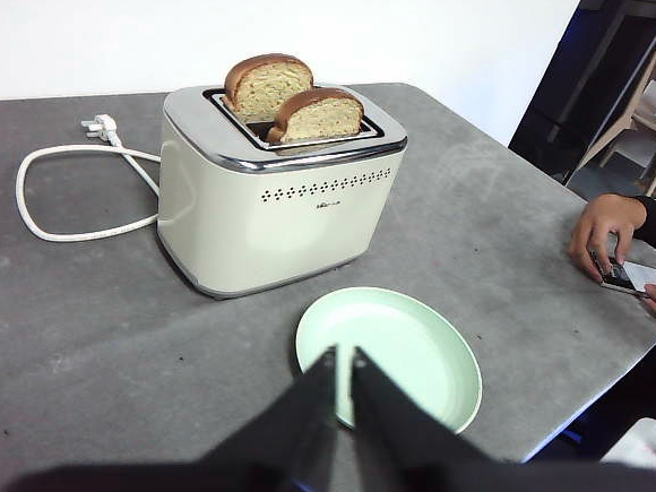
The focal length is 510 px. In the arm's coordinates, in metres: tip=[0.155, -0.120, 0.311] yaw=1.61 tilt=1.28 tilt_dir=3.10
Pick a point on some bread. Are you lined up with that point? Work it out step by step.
Bread: pixel (259, 84)
Spot straight below the gripper: below the picture
Offset right in the picture ≈ -0.063 m
Offset up in the picture ≈ 0.428 m
Picture right, in the arm's axes = (cos(yaw), sin(yaw)) = (cos(1.61), sin(1.61)) = (-0.039, 0.999)
Picture up, in the arm's axes = (-sin(yaw), cos(yaw)) = (-0.999, -0.039)
Move = offset right * picture right + offset up * picture up = -0.063 * (-0.039, 0.999) + 0.428 * (-0.999, -0.039) = (-0.425, -0.080) m
New position = tip + move = (0.155, -0.120) + (-0.425, -0.080) = (-0.270, -0.200) m
Distance to move = sqrt((-0.425)^2 + (-0.080)^2) = 0.432 m
Lined up (within 0.02 m)? 0.432 >= 0.02, so no
